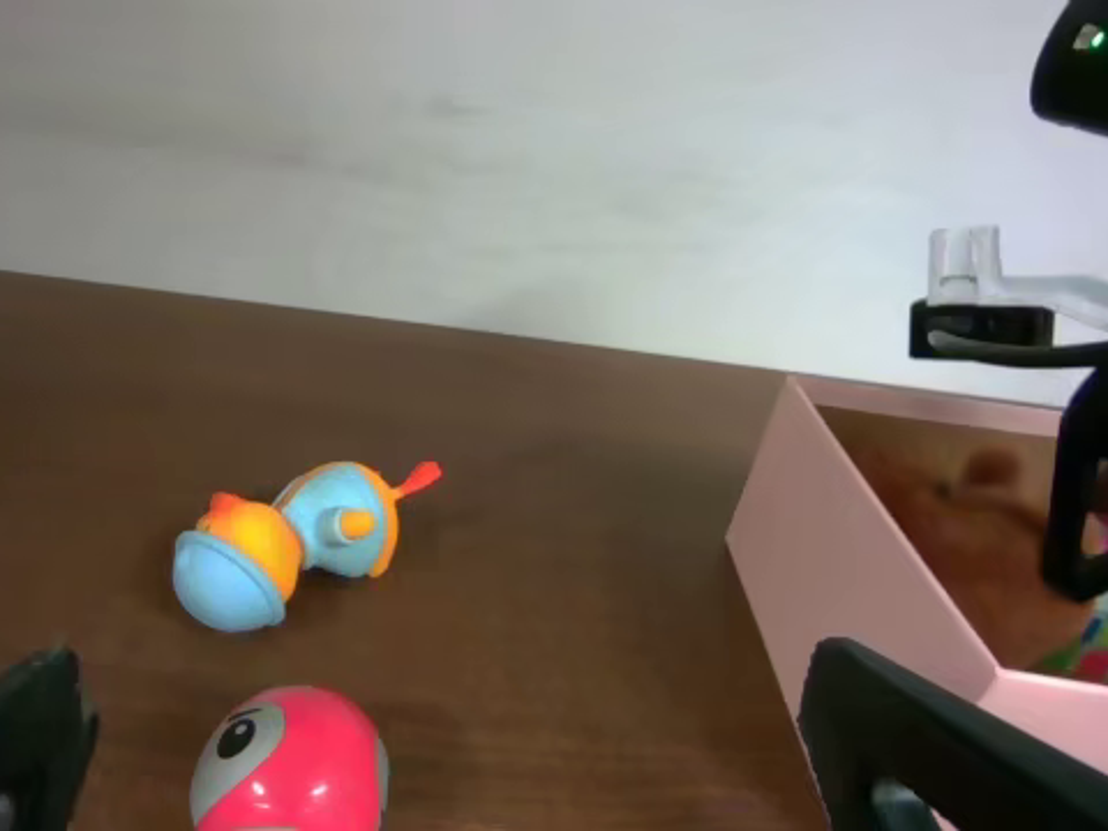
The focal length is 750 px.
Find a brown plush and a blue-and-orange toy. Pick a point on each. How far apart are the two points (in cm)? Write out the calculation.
Brown plush: at (972, 527), depth ≈ 36.1 cm
Blue-and-orange toy: at (326, 529), depth ≈ 32.9 cm
Difference in the image plane ≈ 30.8 cm
Depth difference = 36.1 - 32.9 = 3.2 cm
Straight-line distance = √(difference in the image plane² + depth difference²) = √(30.8² + 3.2²) = 31.0 cm
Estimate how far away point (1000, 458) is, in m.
0.37
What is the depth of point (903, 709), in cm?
7.6
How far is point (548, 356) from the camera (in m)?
0.60
